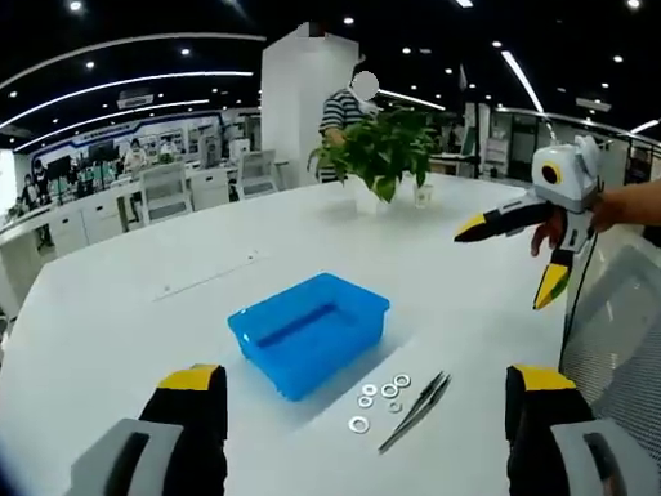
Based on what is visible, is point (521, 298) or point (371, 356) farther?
point (521, 298)

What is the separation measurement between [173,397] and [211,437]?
0.067 ft

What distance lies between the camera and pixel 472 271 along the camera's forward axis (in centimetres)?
48.4

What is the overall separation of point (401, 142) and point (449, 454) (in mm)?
740

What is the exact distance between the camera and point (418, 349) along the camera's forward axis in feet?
1.019

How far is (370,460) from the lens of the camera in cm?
18.2

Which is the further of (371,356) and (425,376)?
(371,356)

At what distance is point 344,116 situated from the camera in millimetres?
1450

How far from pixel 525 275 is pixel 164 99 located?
634.2cm

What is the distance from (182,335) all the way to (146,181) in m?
2.276

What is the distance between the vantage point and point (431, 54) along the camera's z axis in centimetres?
346.6

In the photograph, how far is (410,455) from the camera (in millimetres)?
181

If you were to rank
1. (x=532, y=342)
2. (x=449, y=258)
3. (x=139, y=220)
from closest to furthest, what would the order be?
(x=532, y=342) < (x=449, y=258) < (x=139, y=220)

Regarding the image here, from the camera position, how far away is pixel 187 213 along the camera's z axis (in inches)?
91.11

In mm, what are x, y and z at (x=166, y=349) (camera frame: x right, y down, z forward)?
(-234, 140, 314)

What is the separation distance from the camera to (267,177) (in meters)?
2.972

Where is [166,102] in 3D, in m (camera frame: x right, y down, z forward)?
(-3.558, -2.996, 4.374)

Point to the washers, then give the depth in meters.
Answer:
(389, 391), 0.256 meters
